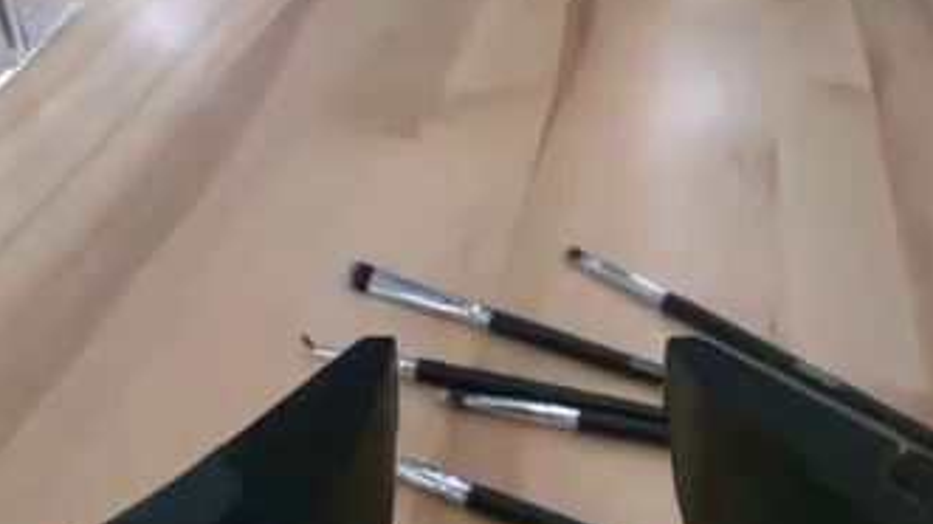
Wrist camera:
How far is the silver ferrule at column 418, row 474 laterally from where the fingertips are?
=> left: 2 cm
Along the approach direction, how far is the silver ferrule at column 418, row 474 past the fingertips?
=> 10 cm
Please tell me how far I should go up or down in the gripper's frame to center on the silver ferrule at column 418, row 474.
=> down: 8 cm
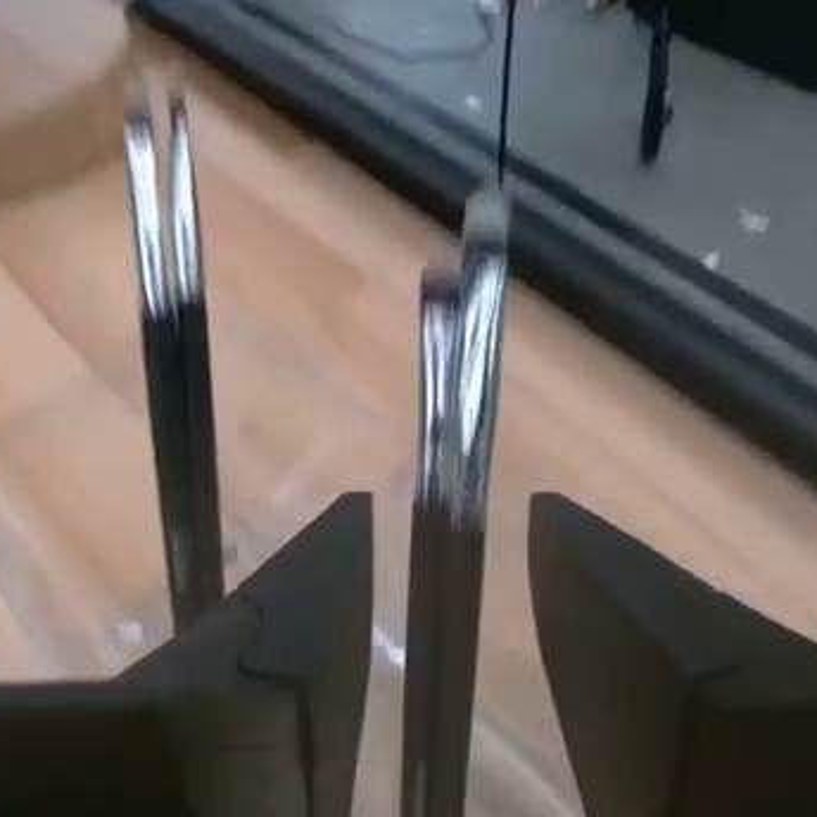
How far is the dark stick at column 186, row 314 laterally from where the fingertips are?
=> left: 5 cm
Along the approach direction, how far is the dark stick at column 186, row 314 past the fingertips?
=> 4 cm
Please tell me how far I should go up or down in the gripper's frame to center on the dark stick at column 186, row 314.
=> up: 2 cm
